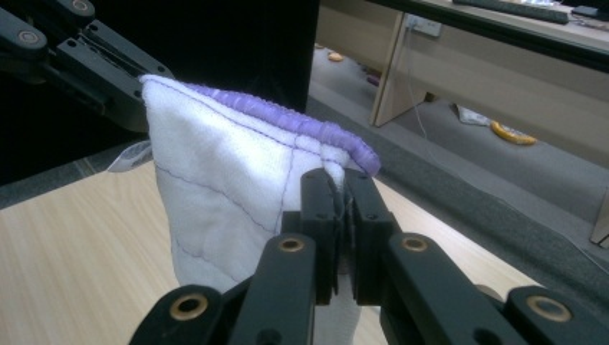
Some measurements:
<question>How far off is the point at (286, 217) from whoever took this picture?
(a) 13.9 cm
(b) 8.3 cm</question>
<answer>b</answer>
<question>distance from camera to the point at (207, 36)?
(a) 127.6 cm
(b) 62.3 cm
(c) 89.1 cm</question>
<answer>a</answer>
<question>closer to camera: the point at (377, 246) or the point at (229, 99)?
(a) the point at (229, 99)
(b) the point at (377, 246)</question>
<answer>b</answer>
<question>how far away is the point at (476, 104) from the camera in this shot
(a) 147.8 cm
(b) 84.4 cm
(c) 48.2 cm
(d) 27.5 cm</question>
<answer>a</answer>
